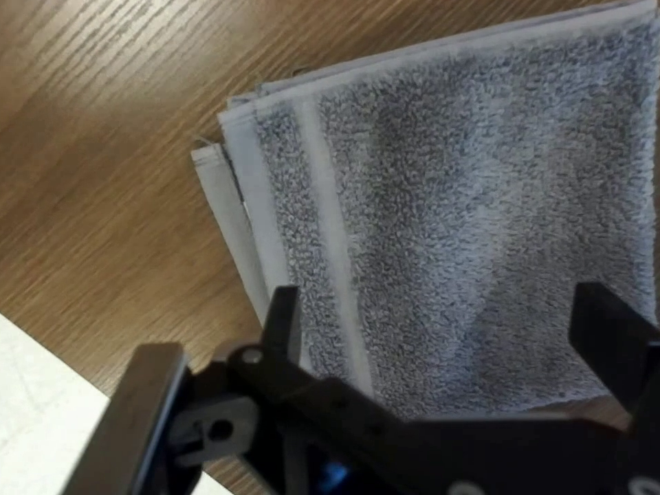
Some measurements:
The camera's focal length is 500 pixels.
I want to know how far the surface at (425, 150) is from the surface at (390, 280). I'd say 2.5 in.
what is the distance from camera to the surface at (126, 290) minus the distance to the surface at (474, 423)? Estimated 6.3 in.
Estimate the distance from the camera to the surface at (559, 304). 9.4 in.
